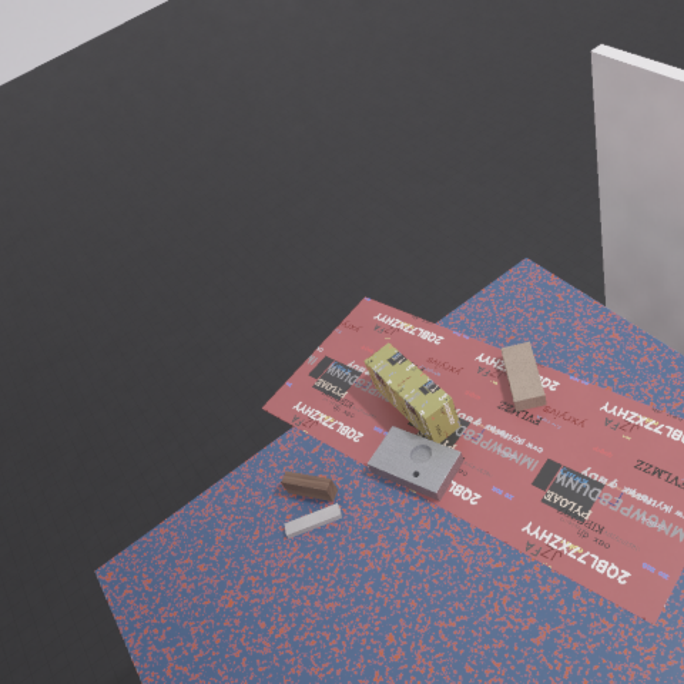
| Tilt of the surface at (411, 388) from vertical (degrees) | 90 deg |
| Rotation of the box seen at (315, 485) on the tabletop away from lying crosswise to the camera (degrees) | 22 deg |
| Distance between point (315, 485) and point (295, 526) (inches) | 2.1 inches |
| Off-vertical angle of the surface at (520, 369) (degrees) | 90 deg |
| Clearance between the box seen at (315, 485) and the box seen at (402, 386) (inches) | 4.9 inches |
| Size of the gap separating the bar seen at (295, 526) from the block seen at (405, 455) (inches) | 2.2 inches |
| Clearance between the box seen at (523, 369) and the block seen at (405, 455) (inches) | 3.7 inches |
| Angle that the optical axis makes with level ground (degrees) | 44 deg |
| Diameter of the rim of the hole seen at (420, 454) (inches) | 1.1 inches |
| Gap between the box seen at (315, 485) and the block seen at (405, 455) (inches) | 1.8 inches |
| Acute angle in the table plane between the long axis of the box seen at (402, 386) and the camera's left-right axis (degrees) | 57 deg |
